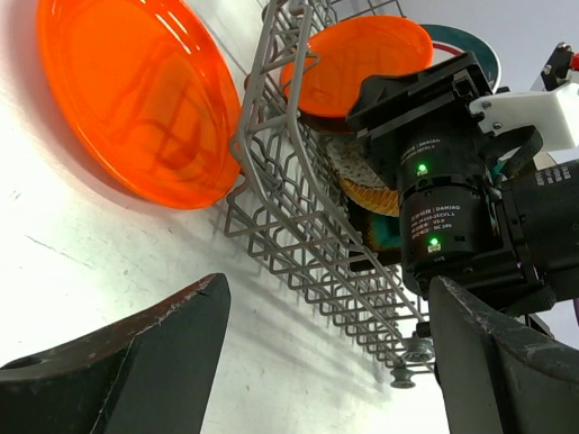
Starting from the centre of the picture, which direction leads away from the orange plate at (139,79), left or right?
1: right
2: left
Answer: 1
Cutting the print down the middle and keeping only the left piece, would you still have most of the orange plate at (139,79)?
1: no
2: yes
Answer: 2
